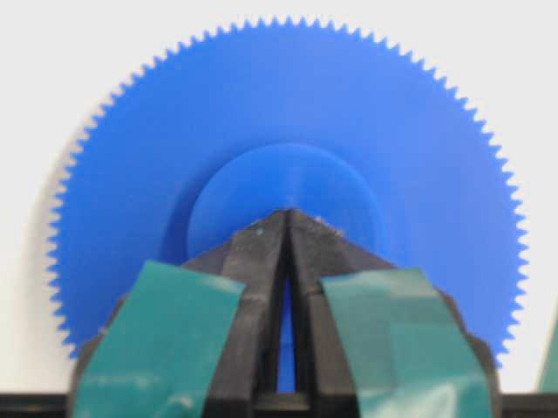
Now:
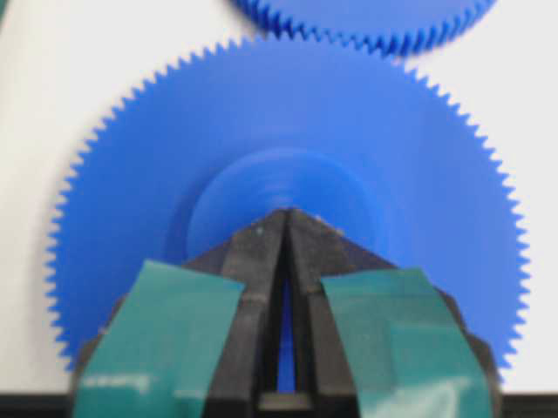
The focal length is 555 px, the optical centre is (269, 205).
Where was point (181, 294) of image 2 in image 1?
moved
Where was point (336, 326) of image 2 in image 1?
on the gripper
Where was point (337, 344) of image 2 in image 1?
on the gripper
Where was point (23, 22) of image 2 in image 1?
out of view
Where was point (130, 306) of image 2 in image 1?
on the gripper
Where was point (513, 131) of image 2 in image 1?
out of view
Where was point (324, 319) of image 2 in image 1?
on the gripper
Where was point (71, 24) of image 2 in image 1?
out of view
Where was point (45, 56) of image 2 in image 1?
out of view
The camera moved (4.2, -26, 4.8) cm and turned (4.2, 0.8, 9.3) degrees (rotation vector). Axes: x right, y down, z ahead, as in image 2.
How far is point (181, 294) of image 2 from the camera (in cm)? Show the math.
Match in image 1: it moved, so can't triangulate
Depth by eye: about 8.2 cm
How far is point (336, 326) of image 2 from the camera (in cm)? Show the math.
Match in image 1: it moves with the camera, so can't triangulate
Depth by eye: about 7.6 cm
